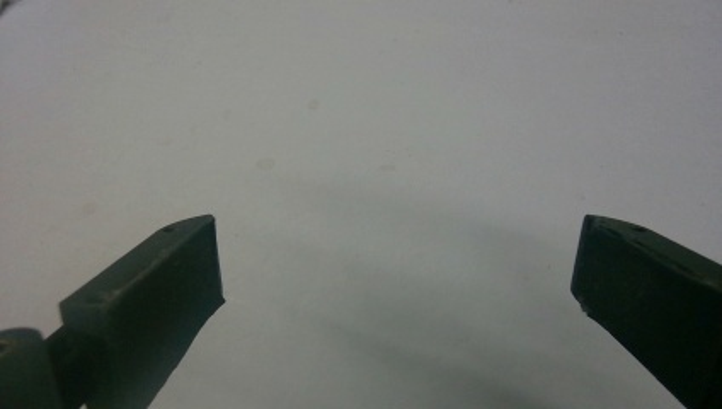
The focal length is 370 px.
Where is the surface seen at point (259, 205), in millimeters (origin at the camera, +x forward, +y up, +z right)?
(166, -1, -45)

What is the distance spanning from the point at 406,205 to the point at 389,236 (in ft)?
0.05

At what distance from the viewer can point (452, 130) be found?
175 millimetres

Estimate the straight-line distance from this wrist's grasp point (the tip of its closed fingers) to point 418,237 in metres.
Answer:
0.04

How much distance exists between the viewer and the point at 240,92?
0.695ft

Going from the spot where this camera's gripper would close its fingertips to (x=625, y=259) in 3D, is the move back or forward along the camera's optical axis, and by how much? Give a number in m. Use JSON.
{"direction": "back", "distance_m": 0.036}

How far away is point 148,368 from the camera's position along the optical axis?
0.211ft

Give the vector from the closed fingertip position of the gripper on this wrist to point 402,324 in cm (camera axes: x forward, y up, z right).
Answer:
(1.7, -3.5, 0.6)

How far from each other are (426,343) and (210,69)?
20.3cm

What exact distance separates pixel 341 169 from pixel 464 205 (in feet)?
0.19

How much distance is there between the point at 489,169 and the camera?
0.16 metres

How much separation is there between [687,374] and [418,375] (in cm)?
7.2

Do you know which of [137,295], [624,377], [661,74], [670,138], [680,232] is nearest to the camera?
[137,295]

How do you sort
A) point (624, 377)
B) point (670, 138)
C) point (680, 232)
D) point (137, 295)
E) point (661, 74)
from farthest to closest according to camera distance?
point (661, 74), point (670, 138), point (680, 232), point (624, 377), point (137, 295)

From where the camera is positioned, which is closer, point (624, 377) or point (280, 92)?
point (624, 377)

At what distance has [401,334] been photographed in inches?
5.01

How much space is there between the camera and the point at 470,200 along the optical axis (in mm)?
153

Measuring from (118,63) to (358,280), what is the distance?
0.23 metres

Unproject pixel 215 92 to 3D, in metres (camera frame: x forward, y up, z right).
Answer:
(0.215, 0.065, -0.084)

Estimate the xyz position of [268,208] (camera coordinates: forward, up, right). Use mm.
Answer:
(164, -2, -41)

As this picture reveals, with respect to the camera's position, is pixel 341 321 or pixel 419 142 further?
pixel 419 142

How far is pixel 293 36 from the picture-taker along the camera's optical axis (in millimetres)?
237

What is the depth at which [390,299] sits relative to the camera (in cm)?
13.5

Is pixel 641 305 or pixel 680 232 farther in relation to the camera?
pixel 680 232

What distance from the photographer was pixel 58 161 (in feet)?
0.66

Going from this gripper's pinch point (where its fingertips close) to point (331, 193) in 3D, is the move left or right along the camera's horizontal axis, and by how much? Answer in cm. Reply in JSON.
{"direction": "left", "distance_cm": 2.2}

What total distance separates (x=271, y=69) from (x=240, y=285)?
0.14 metres
